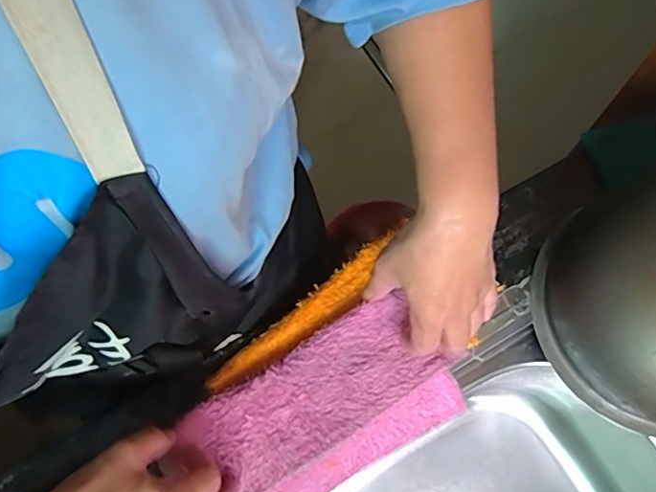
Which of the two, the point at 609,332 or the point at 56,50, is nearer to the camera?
the point at 56,50

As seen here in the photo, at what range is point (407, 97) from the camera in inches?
13.89

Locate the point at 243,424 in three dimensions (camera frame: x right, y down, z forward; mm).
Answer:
(-67, 146, 445)

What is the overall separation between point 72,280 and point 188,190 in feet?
0.222

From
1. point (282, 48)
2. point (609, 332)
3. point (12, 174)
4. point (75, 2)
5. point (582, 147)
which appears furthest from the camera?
point (582, 147)

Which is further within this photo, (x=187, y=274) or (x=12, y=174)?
(x=187, y=274)

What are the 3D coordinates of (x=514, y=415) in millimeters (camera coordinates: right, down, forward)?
(225, 203, 628)

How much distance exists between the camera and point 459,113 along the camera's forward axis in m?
0.342

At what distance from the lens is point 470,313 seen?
40.5 centimetres

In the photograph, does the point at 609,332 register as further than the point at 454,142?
Yes

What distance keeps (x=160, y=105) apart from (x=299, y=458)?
0.320m

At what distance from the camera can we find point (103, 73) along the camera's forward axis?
199 millimetres

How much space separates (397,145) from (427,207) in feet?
3.088

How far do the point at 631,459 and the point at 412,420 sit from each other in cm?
28.7

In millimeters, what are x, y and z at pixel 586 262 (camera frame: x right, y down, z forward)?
(225, 15, 452)

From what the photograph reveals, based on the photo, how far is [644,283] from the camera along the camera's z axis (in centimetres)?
39.1

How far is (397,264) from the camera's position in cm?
37.6

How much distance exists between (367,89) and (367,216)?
0.340m

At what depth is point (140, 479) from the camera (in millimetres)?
351

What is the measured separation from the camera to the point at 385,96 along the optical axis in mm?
1275

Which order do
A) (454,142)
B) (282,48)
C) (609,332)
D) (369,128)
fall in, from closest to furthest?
(282,48) < (454,142) < (609,332) < (369,128)

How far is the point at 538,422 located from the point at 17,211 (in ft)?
1.962

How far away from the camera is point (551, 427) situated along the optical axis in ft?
2.042
